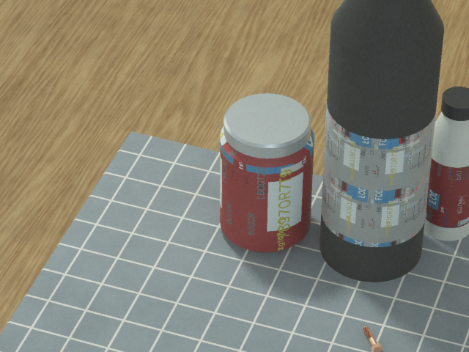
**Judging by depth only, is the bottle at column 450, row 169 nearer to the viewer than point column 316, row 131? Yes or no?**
yes

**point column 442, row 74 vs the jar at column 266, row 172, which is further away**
point column 442, row 74

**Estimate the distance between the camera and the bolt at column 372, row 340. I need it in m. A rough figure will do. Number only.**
1.4

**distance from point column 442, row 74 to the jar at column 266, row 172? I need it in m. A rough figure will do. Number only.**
1.4

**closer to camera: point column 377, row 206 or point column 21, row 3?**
point column 377, row 206

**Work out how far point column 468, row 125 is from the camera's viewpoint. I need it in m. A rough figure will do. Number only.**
1.5

